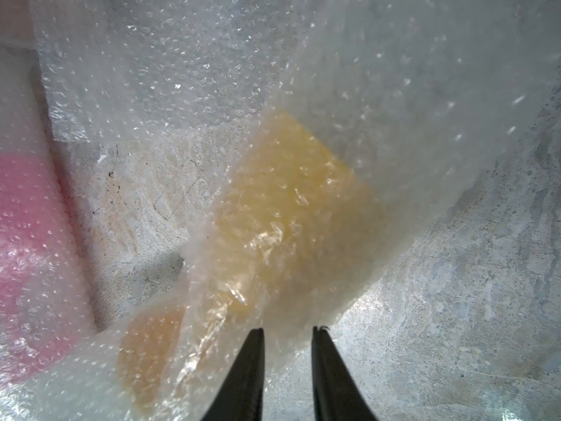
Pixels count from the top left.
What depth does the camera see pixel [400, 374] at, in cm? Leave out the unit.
17.5
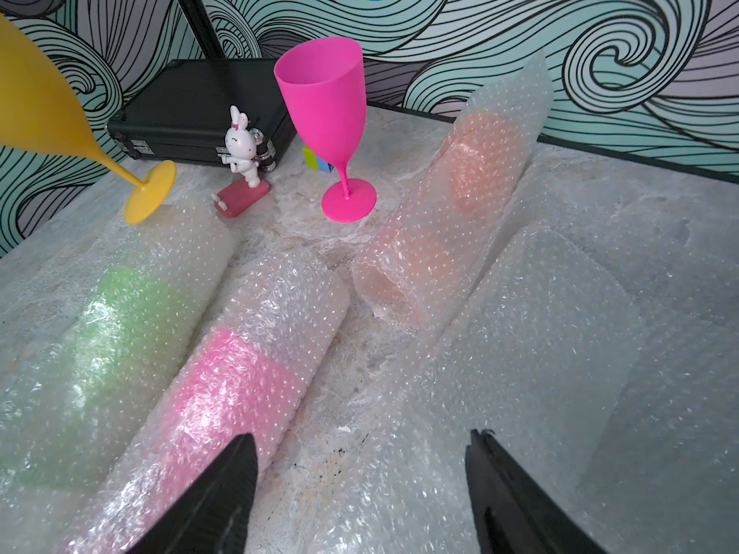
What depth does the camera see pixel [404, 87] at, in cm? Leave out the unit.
53.0
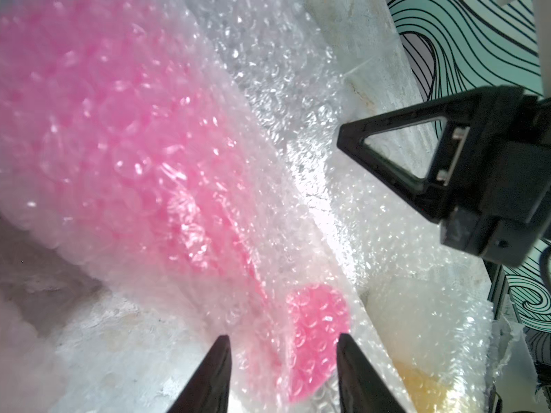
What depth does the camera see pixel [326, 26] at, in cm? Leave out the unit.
25.4
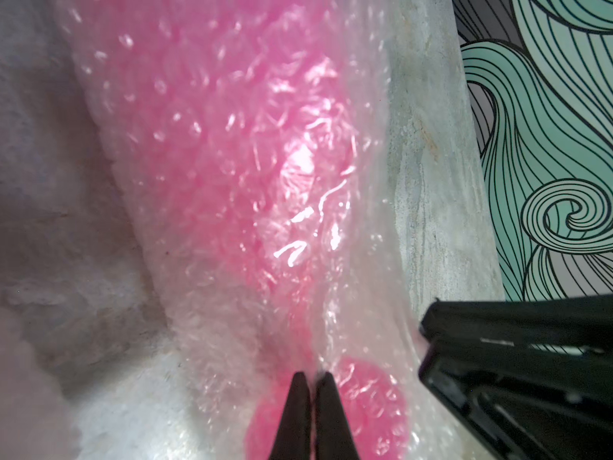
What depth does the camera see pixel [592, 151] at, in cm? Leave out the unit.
34.4
